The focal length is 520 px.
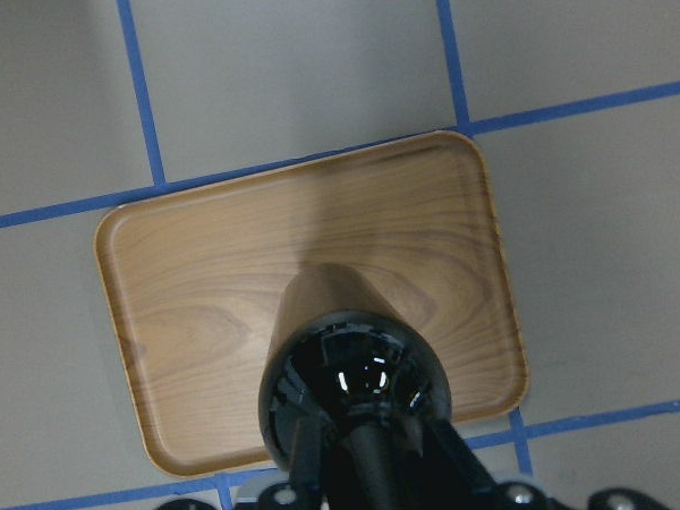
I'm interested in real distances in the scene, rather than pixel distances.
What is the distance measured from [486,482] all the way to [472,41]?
0.36 metres

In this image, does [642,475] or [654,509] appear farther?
[642,475]

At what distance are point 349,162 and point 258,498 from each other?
318 mm

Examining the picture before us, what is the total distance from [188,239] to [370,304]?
0.24m

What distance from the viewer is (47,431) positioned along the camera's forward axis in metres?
0.43

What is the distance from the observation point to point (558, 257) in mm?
406

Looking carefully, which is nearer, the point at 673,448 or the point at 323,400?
the point at 323,400

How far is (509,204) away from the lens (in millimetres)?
405

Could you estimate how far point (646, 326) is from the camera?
40.7 centimetres

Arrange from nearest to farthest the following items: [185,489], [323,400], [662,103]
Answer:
[323,400] < [662,103] < [185,489]

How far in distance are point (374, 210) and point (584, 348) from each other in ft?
0.64

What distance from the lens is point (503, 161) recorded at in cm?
40.4

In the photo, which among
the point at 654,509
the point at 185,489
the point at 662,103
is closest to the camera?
the point at 654,509

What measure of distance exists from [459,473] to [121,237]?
1.183ft

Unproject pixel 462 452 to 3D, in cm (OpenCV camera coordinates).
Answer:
(3.2, 5.1, 13.5)

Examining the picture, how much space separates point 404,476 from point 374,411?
0.03 m

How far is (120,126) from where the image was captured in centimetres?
41.3

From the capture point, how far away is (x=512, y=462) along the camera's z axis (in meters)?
0.42

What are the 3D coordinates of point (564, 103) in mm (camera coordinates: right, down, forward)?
(171, -115, 400)

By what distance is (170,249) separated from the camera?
1.362 feet

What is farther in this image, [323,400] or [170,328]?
[170,328]

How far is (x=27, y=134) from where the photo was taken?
41.6 cm

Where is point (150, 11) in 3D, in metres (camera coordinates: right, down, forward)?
(-0.148, -0.189, 0.407)
